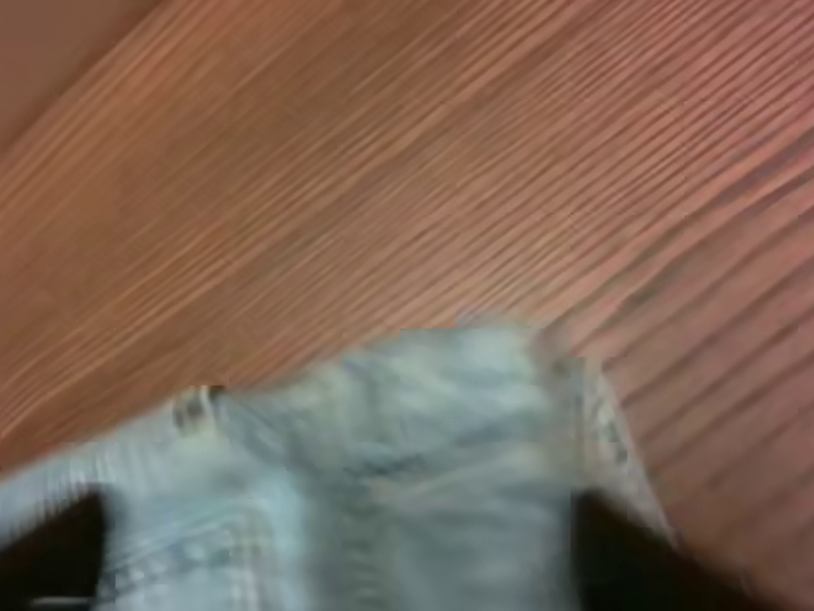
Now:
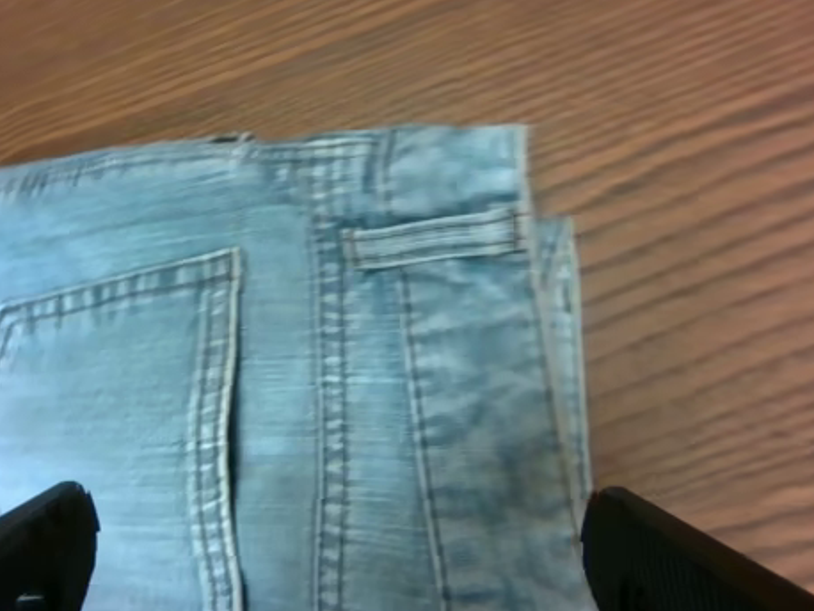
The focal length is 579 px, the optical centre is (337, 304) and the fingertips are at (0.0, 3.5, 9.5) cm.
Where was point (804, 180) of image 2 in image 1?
out of view
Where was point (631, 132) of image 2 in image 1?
[626, 235]
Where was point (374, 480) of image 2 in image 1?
out of view
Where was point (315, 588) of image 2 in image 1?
out of view
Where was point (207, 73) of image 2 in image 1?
[186, 291]
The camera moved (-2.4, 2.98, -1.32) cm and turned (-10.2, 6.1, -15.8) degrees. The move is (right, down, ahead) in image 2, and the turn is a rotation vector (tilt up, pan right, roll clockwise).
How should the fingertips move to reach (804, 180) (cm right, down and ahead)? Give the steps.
Match in image 1: out of view, so can't triangulate
Depth ≈ 19.2 cm
Right of the camera ≈ 15.7 cm
Down from the camera ≈ -4.2 cm
From the fingertips = (right, down, depth) − fingertips = (15.7, -4.2, 19.2) − (0.0, 3.5, 9.5) = (15.7, -7.7, 9.7) cm
Between the fingers? no
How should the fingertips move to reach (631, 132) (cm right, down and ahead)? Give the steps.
Match in image 1: (626, 235)
Lens distortion: small
Corrected for the turn = (626, 235) rotated by (10.2, -6.1, 15.8) degrees = (581, 207)
Shift in y = 207 − 132 = 75 px
Pixels from centre = 207 − 304 = -97 px
Depth = (focal length × move down − pixels from centre × move ahead) ÷ shift = (579 × 2.98 − (-97) × (-1.32)) ÷ 75 = (1725.42 − 128.04) ÷ 75 = 1597.38 ÷ 75 = 21.3 cm
Right of the camera = (x − centre x) × depth ÷ focal length = (631 − 337) × 21.3 ÷ 579 = 10.8 cm
Down from the camera = (y − centre y) × depth ÷ focal length = (132 − 304) × 21.3 ÷ 579 = -6.3 cm
From the fingertips = (right, down, depth) − fingertips = (10.8, -6.3, 21.3) − (0.0, 3.5, 9.5) = (10.8, -9.8, 11.8) cm
Between the fingers? no
